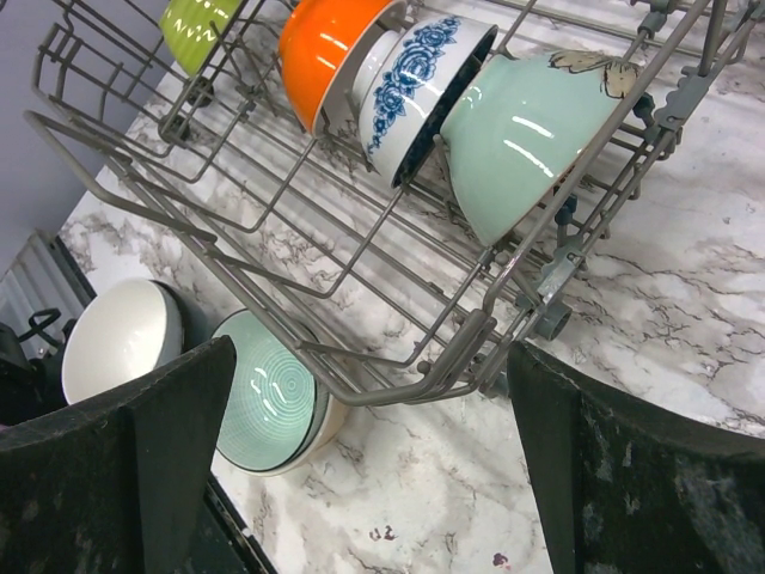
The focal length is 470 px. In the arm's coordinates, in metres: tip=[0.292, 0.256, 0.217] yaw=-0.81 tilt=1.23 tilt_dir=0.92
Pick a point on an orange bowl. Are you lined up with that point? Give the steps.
Orange bowl: pixel (328, 35)
Spot straight below the gripper: (425, 373)
Offset right in the picture ≈ -0.064 m
Offset up in the picture ≈ 0.226 m
Picture right, in the arm's axes = (cos(yaw), sin(yaw)) = (cos(-0.81), sin(-0.81)) = (0.689, -0.724)
Picture up, in the arm's axes = (-sin(yaw), cos(yaw)) = (0.724, 0.689)
Move = offset right · picture right + offset up · picture up = -0.064 · (0.689, -0.724) + 0.226 · (0.724, 0.689) = (0.120, 0.202) m
Target = tip + move = (0.292, 0.256) + (0.120, 0.202) = (0.412, 0.458) m
Distance to move = √(0.120² + 0.202²) = 0.235 m
Lined up (within 0.02 m)? 0.235 ≥ 0.02, so no
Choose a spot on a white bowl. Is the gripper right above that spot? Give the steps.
White bowl: pixel (128, 331)
Spot straight below the gripper: (425, 373)
Offset right in the picture ≈ -0.323 m
Offset up in the picture ≈ 0.076 m
Picture right, in the arm's axes = (cos(yaw), sin(yaw)) = (cos(-0.81), sin(-0.81)) = (0.689, -0.724)
Picture up, in the arm's axes = (-sin(yaw), cos(yaw)) = (0.724, 0.689)
Move = offset right · picture right + offset up · picture up = -0.323 · (0.689, -0.724) + 0.076 · (0.724, 0.689) = (-0.168, 0.286) m
Target = tip + move = (0.292, 0.256) + (-0.168, 0.286) = (0.124, 0.542) m
Distance to move = √((-0.168)² + 0.286²) = 0.332 m
Lined up (within 0.02 m)? 0.332 ≥ 0.02, so no
